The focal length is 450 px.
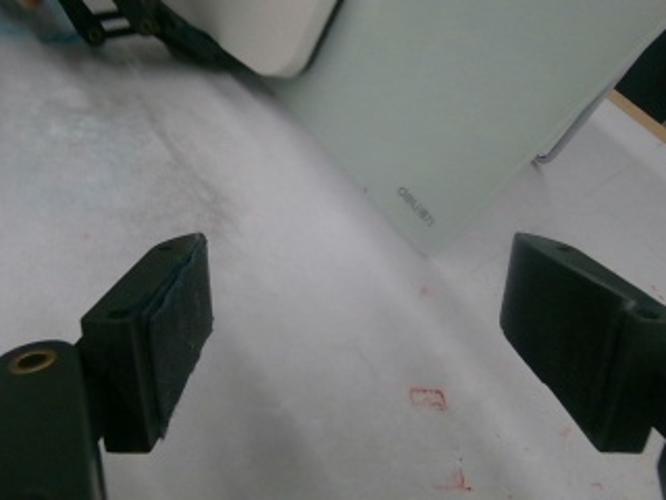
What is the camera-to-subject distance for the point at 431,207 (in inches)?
7.73

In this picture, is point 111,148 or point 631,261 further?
point 631,261

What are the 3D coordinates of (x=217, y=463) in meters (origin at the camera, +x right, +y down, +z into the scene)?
(-0.032, 0.059, 0.124)

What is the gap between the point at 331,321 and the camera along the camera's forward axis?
16.5 cm

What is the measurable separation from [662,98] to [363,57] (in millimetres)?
1572

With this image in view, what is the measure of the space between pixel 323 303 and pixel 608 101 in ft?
1.15

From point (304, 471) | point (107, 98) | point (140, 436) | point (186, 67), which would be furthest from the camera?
point (186, 67)

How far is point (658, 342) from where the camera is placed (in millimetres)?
71

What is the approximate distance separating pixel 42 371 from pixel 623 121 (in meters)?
0.43

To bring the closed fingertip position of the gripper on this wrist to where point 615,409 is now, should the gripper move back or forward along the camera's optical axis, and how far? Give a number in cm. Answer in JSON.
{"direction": "back", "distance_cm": 3.7}

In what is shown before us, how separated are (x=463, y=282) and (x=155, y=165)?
0.457ft

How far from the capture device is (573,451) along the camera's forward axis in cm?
16.6

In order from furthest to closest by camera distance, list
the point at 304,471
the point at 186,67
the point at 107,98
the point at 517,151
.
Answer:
the point at 186,67 → the point at 107,98 → the point at 517,151 → the point at 304,471

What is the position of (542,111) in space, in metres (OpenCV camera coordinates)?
(0.077, -0.051, 0.167)

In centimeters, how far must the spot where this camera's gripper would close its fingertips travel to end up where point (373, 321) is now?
6.2

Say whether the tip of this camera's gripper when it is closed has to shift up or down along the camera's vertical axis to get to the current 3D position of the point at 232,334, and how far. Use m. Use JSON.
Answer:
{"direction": "down", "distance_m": 0.019}

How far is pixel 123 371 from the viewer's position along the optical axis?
6.7 centimetres

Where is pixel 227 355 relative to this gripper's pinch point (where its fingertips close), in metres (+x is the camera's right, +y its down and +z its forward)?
(-0.040, 0.025, 0.032)

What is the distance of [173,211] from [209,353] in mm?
59

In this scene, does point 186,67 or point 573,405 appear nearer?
point 573,405

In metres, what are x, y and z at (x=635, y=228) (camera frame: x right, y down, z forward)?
(0.183, -0.013, 0.277)

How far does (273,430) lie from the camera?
0.443ft

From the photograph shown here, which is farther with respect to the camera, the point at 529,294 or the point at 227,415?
the point at 227,415

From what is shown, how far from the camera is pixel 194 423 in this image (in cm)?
12.8

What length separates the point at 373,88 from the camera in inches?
8.05

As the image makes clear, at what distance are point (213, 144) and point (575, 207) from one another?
208mm

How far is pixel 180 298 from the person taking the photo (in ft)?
0.27
